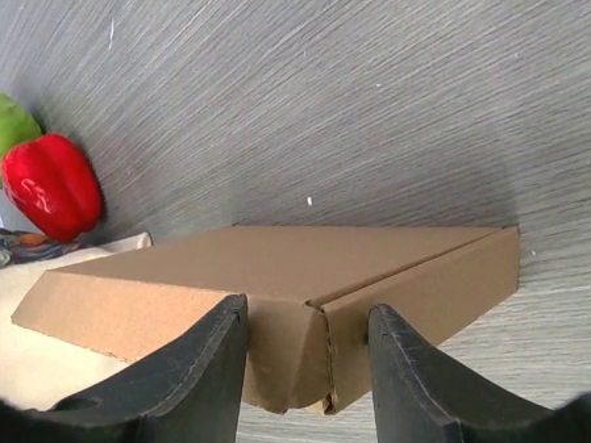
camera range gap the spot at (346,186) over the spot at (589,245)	8 centimeters
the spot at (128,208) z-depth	47 centimeters
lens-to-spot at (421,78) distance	24 centimeters
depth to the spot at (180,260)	24 centimeters
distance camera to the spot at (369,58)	26 centimeters
